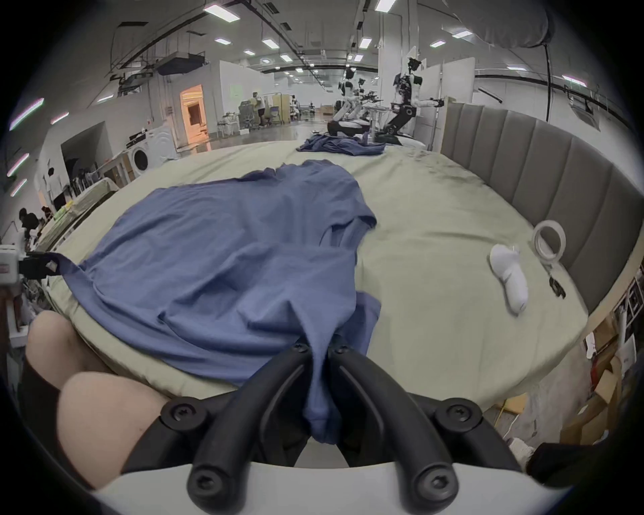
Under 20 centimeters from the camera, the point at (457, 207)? No.
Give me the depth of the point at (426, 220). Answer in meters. It's roughly 0.328 meters from the lens.
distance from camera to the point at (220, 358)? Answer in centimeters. Around 13.3 centimeters.
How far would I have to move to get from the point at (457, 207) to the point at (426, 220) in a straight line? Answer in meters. I get 0.147 meters.
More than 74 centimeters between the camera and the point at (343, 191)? No.
